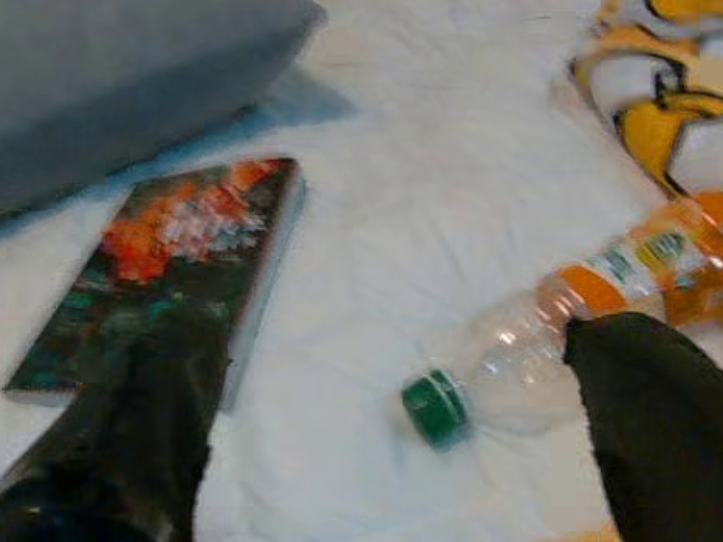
(1) camera to the point at (307, 373) distance pls
(Unit: metres)
Solution: The point at (307, 373) appears at a camera distance of 0.33 meters.
(2) From this vantage point, how far off is the point at (177, 31) (metres)?
Solution: The camera sees the point at (177, 31) at a depth of 0.45 meters.
(3) Would the point at (294, 155) be more than 1 meter from the camera in this shot? Return a boolean.
Solution: false
(4) Say which is more distant from the camera: the point at (485, 92) or the point at (613, 205).
Solution: Comparing the point at (485, 92) with the point at (613, 205), the object at greater depth is the point at (485, 92).
(5) In the actual world, the point at (307, 373) is how far from the point at (51, 459) (metres)?
Solution: As the crow flies, the point at (307, 373) to the point at (51, 459) is 0.26 meters.
(6) what is the distance from camera to the point at (271, 42) minus the distance to the point at (51, 459)
(Unit: metres)
Solution: The extra depth of the point at (271, 42) over the point at (51, 459) is 0.41 meters.
